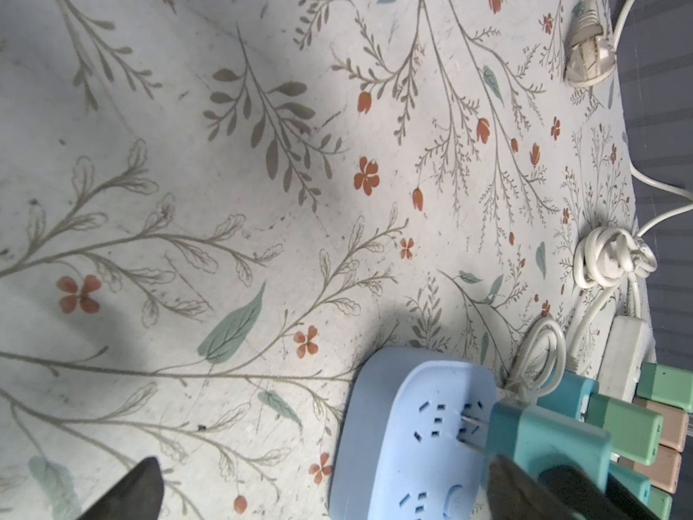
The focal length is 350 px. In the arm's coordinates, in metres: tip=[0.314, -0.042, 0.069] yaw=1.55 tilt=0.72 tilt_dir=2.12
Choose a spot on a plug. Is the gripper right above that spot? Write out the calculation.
Plug: at (545, 439)
Spot straight below the gripper: (236, 402)
Gap right in the image: about 0.106 m
Gap up in the image: about -0.019 m
Image right, in the arm's axes = (cos(yaw), sin(yaw)) = (cos(1.55), sin(1.55)) = (0.021, 1.000)
Image up, in the arm's axes = (-sin(yaw), cos(yaw)) = (-1.000, 0.021)
Move = gap right * image right + gap up * image up = 0.106 * (0.021, 1.000) + (-0.019) * (-1.000, 0.021) = (0.021, 0.106) m
New position = tip + move = (0.314, -0.042) + (0.021, 0.106) = (0.335, 0.064) m
Length of the move = sqrt(0.021^2 + 0.106^2) = 0.108 m
Lined up (within 0.02 m)? 0.108 >= 0.02, so no
